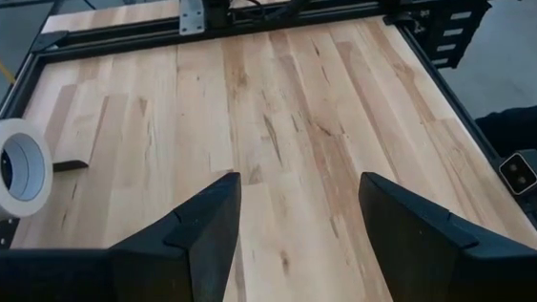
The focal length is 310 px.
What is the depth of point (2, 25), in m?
2.115
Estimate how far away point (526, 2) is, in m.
2.020
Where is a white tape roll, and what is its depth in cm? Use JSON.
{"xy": [7, 136], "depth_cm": 34.3}
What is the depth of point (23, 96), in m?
0.549
